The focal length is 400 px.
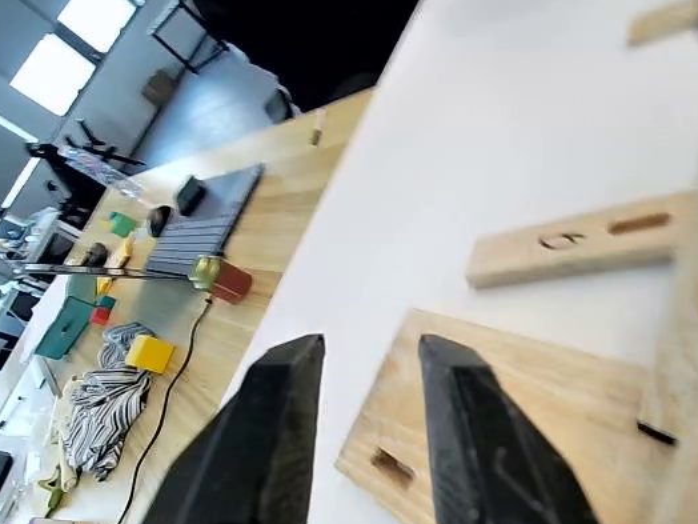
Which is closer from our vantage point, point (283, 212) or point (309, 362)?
point (309, 362)

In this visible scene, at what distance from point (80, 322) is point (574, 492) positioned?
1124mm

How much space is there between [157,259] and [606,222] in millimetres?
791

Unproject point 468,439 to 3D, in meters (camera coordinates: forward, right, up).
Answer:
(0.059, 0.018, -0.027)

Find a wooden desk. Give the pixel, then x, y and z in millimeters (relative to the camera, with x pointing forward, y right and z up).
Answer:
[236,336], at (523, -147, -98)

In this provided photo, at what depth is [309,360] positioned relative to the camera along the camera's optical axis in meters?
0.080

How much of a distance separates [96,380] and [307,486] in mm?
711

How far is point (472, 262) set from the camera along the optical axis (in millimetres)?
307

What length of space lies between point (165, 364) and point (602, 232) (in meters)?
0.586

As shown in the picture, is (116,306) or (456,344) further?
(116,306)

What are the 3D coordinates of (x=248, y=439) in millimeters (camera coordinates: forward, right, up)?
(58, -15, -27)

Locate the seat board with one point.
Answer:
[576, 420]

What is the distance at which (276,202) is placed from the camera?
2.065ft

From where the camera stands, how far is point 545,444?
0.060 m

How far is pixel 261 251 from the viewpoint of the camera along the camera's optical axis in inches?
23.12

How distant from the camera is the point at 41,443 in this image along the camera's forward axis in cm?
74.1

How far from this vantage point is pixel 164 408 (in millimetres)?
552

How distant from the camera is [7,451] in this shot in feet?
2.825

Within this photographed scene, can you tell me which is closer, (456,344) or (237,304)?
(456,344)
